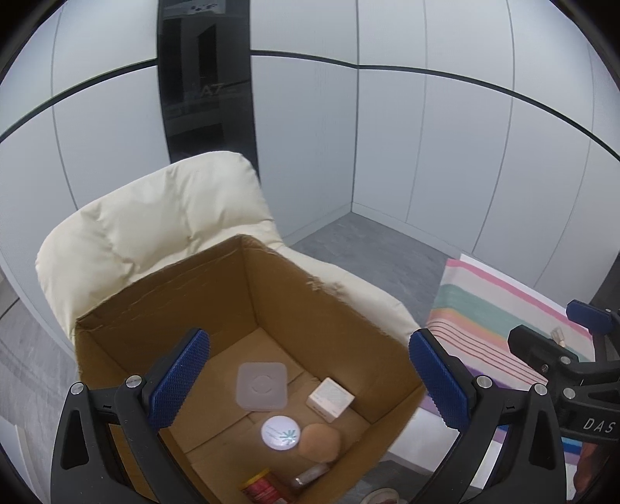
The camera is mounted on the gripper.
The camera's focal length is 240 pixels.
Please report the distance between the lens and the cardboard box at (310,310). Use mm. It's roughly 278 mm from the lens.
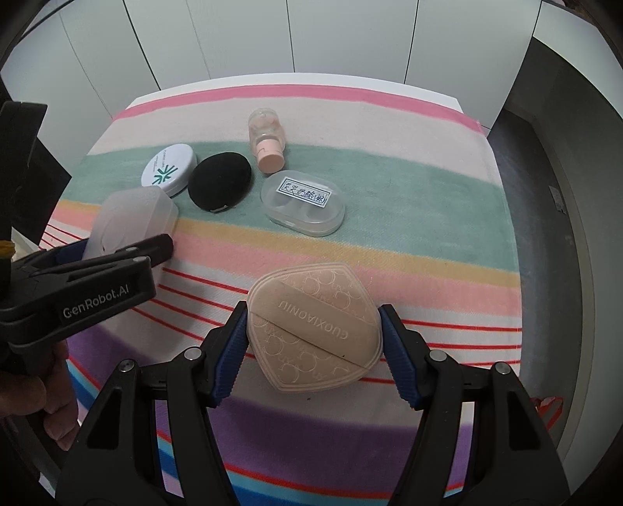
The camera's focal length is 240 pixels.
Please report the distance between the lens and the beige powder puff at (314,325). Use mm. It's roughly 105 mm from the lens.
